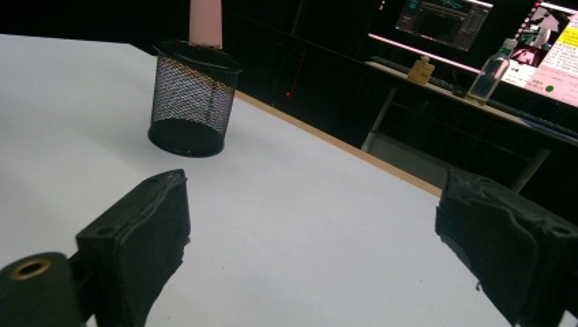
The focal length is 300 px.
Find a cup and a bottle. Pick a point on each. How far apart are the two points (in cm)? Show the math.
Cup: at (191, 102), depth ≈ 28.2 cm
Bottle: at (492, 71), depth ≈ 114.6 cm
Gap in the image plane ≈ 93.8 cm
Depth gap = 114.6 - 28.2 = 86.4 cm
Total distance = √(gap in the image plane² + depth gap²) = √(93.8² + 86.4²) = 127.5 cm
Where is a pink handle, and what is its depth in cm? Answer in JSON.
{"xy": [206, 22], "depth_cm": 25.0}
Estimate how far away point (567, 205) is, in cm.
175.7
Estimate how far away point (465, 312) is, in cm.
23.1
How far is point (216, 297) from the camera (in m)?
0.178
